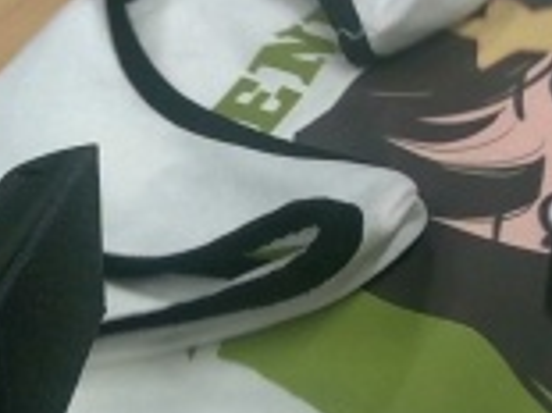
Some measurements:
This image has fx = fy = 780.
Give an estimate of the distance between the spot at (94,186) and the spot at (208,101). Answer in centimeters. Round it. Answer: 14
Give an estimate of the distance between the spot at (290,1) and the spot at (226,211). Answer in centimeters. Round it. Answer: 10
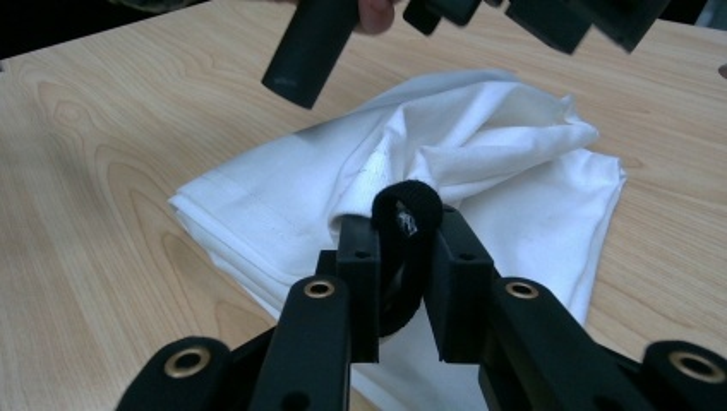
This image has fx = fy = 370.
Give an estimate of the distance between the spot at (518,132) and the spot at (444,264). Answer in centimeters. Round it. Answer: 10
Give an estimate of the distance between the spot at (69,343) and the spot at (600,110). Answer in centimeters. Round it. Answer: 33
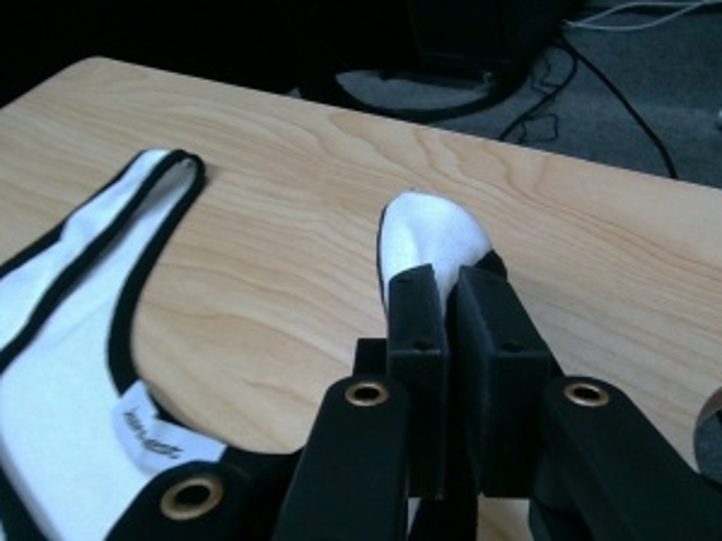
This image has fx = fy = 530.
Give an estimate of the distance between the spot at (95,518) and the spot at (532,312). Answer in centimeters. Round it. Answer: 15
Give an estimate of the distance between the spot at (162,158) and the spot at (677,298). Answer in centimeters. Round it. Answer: 24
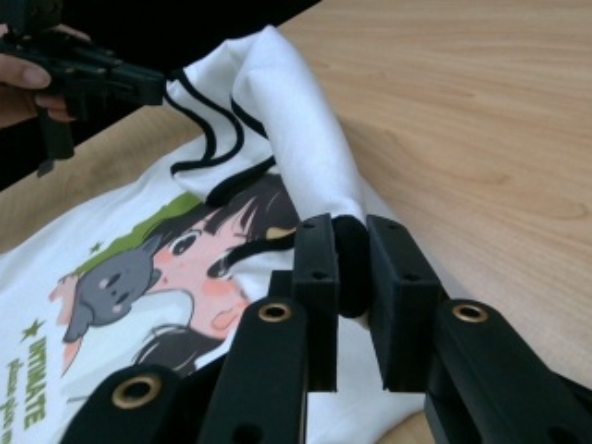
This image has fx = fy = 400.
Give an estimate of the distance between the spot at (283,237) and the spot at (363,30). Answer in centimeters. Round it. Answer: 32
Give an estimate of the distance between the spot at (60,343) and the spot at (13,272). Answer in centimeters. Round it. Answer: 13
